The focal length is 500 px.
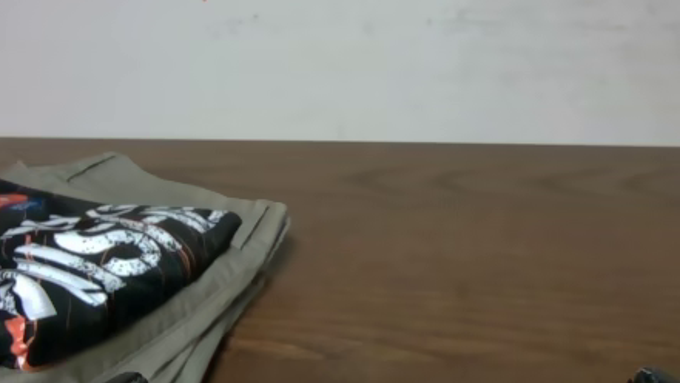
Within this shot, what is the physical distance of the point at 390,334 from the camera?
333 millimetres

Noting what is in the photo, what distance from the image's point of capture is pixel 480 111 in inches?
23.17

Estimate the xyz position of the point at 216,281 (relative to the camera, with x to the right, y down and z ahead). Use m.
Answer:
(-0.077, 0.057, 0.323)

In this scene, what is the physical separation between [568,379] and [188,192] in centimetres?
31.3

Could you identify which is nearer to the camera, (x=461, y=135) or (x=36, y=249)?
(x=36, y=249)

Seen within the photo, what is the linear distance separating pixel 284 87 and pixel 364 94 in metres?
0.095

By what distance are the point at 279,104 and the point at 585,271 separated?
39.3cm

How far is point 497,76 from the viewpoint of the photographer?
22.32 inches

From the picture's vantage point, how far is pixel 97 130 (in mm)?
666

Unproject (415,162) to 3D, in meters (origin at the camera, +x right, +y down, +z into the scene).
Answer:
(0.087, -0.032, 0.565)

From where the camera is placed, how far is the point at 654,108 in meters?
0.561

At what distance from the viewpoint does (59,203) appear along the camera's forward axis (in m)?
0.389

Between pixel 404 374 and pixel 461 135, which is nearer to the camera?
pixel 404 374

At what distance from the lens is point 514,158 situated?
0.568 meters

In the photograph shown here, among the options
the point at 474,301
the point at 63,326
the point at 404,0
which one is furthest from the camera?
the point at 404,0

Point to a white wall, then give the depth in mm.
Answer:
(512, 34), 545 mm

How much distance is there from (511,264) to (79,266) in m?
0.300

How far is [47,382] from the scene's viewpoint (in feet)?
0.806
